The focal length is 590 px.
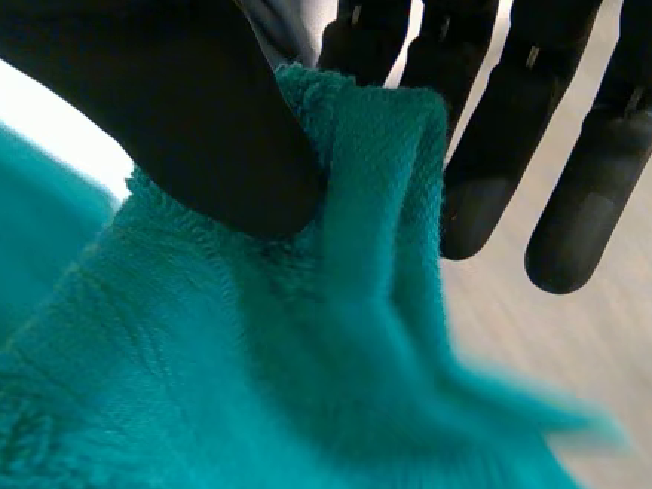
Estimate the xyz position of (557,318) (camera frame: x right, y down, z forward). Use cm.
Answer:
(26.8, 8.6, 65.2)

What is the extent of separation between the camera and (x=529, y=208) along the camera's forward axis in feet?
2.399

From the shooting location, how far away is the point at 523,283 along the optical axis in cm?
69.1

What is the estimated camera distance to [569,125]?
2.484ft

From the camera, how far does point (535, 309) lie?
2.195 ft

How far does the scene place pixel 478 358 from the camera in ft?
2.220

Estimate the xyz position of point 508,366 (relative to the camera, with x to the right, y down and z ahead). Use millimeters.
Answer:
(211, 141, 655)

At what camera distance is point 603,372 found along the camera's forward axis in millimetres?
602

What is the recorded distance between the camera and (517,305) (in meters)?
0.683

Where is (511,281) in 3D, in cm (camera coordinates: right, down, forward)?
(22.8, 4.6, 69.9)

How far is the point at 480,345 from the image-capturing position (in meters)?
0.683

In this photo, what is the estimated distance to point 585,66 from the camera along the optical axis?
30.96 inches
